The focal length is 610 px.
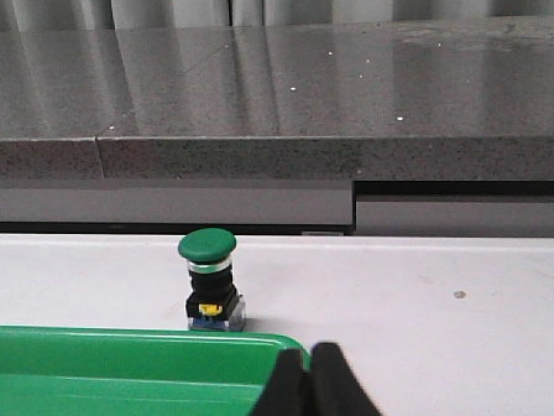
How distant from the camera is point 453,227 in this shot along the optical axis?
546mm

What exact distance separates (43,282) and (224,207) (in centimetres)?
16.7

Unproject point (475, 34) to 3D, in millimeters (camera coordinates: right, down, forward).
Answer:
(302, -264, 928)

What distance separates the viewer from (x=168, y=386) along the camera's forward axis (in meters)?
0.387

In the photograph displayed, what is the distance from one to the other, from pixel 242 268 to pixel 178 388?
5.97 inches

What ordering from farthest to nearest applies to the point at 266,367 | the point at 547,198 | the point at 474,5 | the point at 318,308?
the point at 474,5 > the point at 547,198 > the point at 318,308 > the point at 266,367

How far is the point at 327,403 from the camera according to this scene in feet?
0.291

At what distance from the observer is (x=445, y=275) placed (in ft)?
1.590

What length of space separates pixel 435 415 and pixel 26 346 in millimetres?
264

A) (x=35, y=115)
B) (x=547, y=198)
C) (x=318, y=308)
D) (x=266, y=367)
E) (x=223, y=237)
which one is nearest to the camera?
(x=266, y=367)

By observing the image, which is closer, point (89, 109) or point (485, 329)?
point (485, 329)

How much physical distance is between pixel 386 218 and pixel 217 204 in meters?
0.158

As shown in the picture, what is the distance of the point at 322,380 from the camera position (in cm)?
9.5

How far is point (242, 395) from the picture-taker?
0.376 m

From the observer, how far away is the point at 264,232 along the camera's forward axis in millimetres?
580

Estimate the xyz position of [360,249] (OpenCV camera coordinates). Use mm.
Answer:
(74, 37, 534)

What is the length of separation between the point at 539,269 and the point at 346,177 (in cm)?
17.5

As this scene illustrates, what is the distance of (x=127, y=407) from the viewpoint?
37.2 centimetres

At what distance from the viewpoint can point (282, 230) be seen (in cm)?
57.8

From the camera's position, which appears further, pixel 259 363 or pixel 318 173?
pixel 318 173

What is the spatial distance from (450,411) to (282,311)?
0.490 ft

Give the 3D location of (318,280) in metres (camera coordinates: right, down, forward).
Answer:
(0.034, 0.059, 0.493)

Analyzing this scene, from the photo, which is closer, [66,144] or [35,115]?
[66,144]
